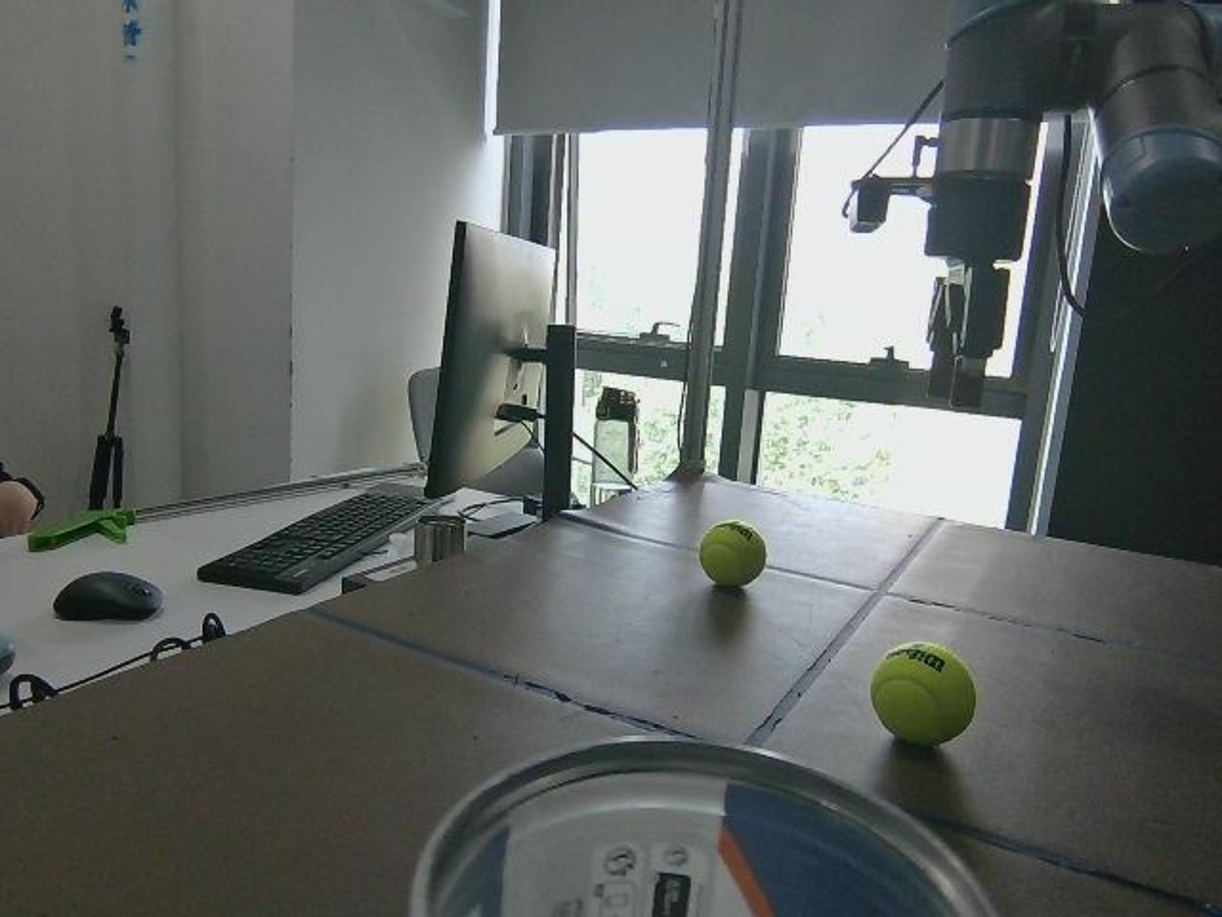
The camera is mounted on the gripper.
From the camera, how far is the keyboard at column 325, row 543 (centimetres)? about 121.0 cm
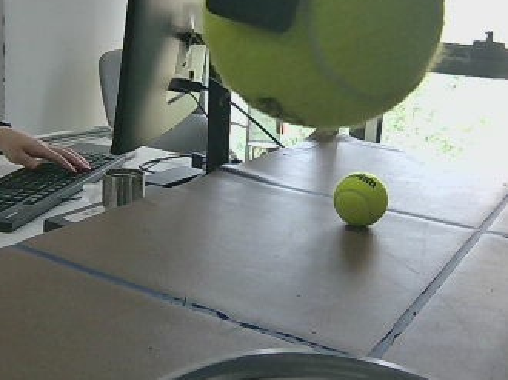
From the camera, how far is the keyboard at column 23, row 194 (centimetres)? about 119.2 cm
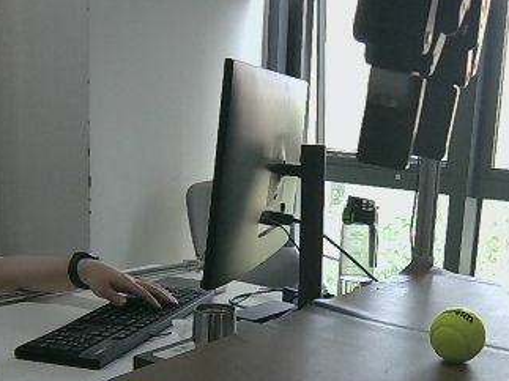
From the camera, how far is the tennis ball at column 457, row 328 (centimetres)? about 86.1 cm
